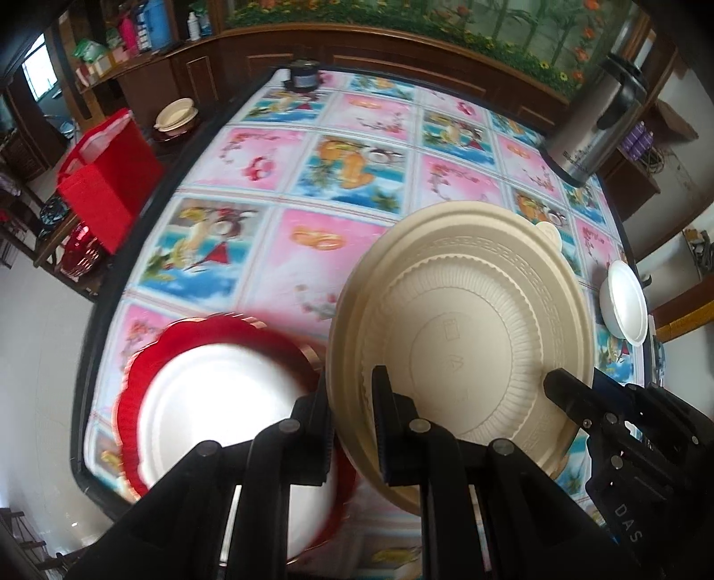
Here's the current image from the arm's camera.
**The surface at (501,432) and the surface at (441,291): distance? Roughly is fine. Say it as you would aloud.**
Ninety millimetres

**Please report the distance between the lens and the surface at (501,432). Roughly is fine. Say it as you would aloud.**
One hundred twenty-eight millimetres

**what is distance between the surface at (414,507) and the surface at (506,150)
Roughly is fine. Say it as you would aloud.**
Five hundred twenty-seven millimetres

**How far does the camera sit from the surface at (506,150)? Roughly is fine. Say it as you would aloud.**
Three hundred eighty-four millimetres

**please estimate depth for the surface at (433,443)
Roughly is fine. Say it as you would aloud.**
Sixty-eight millimetres

